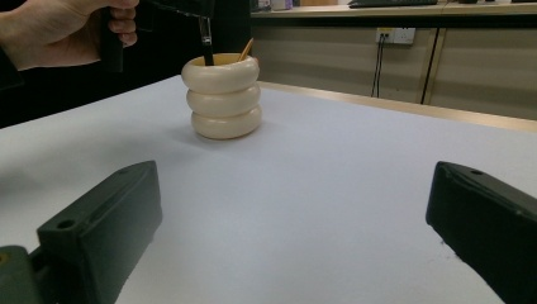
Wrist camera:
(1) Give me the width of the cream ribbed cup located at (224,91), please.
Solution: 97 mm.
